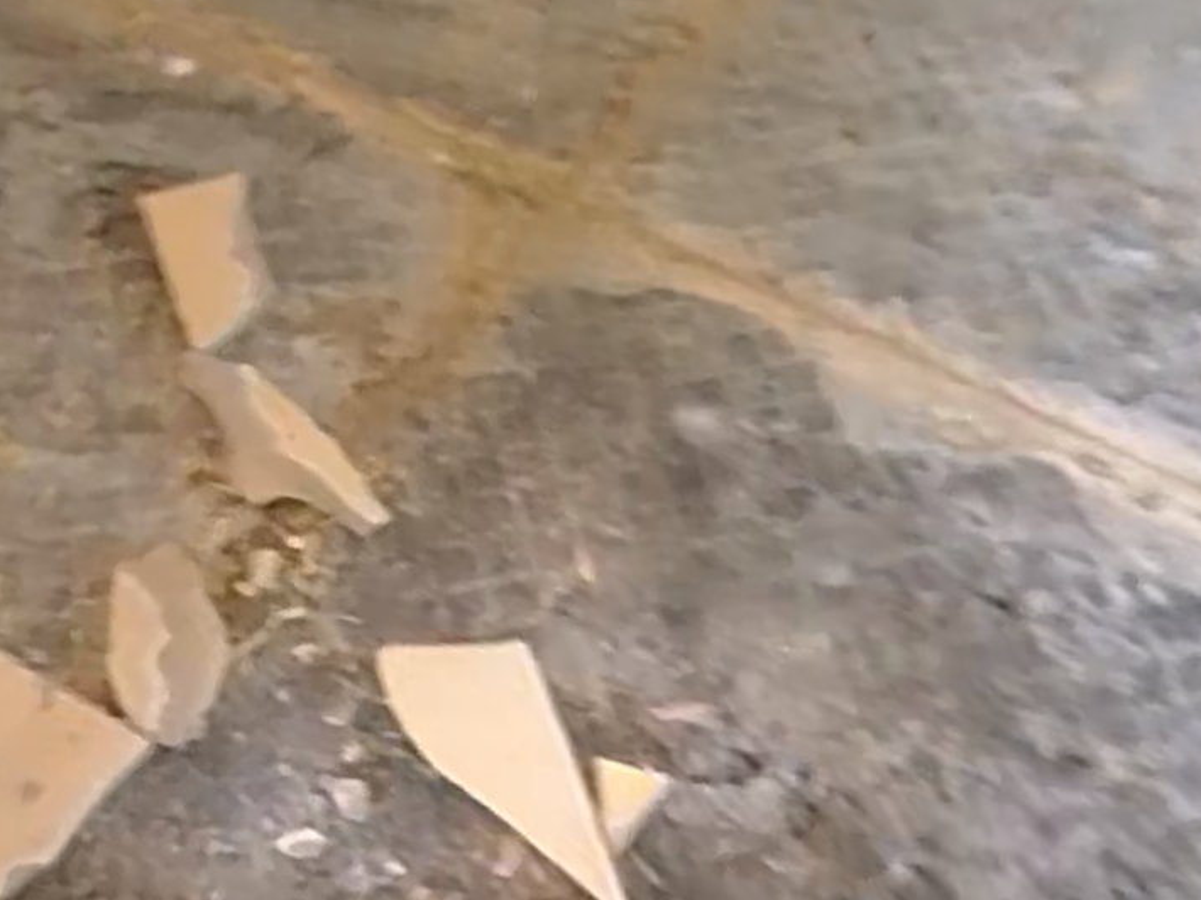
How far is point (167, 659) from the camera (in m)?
0.539
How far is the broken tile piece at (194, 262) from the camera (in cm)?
64.3
